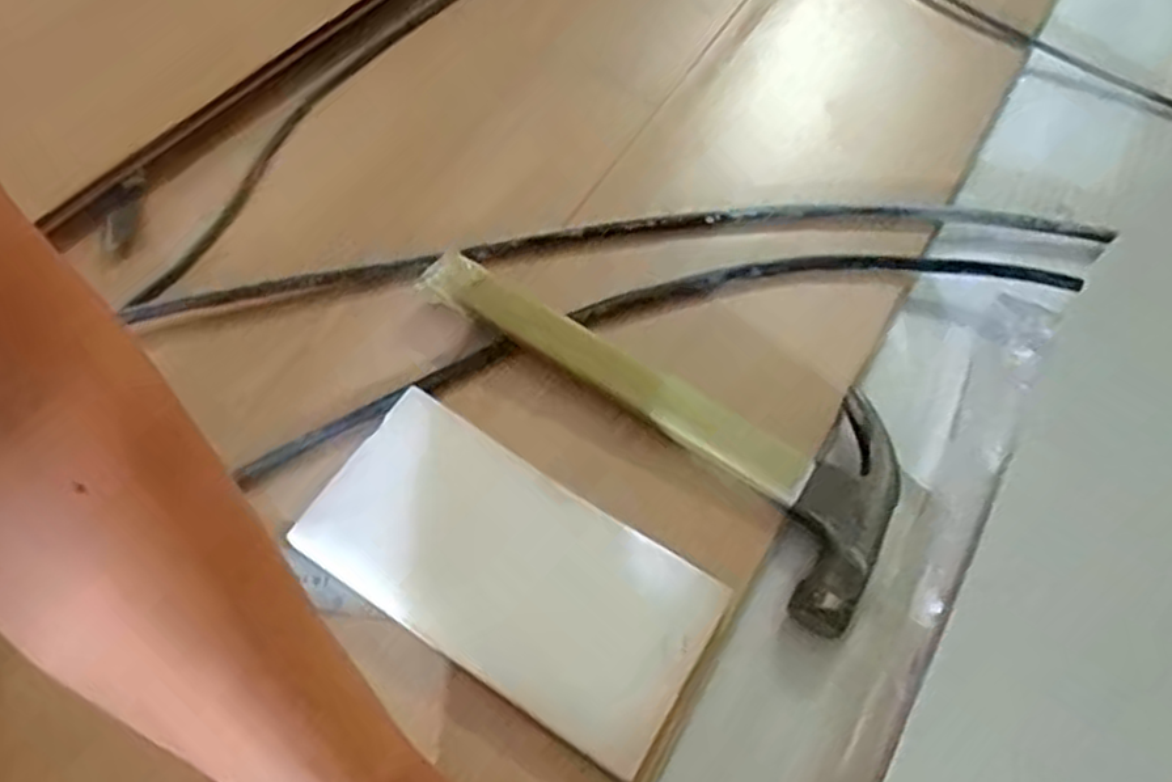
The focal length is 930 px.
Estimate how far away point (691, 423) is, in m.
0.51
